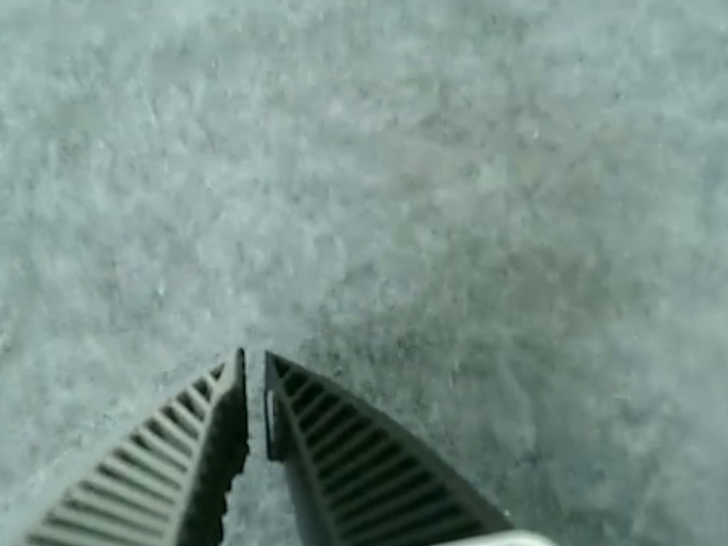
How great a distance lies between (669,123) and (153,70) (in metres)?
0.147

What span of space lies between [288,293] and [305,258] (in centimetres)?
1.0

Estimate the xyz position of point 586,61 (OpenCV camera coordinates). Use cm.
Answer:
(6.4, -6.1, 20.1)

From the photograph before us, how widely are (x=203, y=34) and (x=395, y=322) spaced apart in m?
0.106

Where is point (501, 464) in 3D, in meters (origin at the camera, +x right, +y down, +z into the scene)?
(0.031, 0.043, 0.159)

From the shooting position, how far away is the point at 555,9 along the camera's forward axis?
0.207m

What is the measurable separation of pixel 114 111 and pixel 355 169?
0.237ft

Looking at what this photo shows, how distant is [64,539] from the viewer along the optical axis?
0.254 feet

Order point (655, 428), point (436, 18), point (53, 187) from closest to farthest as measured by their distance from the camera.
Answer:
1. point (655, 428)
2. point (53, 187)
3. point (436, 18)

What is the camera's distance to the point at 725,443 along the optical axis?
0.163 m

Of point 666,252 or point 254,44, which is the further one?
point 254,44

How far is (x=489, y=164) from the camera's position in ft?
0.616

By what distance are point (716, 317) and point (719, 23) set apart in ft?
0.302

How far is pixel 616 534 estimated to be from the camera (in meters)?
0.155

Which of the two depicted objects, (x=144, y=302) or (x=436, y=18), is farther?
(x=436, y=18)

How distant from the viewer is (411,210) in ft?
0.599

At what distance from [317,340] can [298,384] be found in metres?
0.052

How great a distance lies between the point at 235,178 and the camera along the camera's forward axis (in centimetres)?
18.5

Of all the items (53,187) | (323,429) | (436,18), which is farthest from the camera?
(436,18)

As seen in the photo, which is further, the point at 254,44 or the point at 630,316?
the point at 254,44

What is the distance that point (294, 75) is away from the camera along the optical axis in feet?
0.649

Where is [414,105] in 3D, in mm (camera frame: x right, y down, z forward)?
(14, -48, 195)

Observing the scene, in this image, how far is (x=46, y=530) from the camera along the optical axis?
3.10 inches
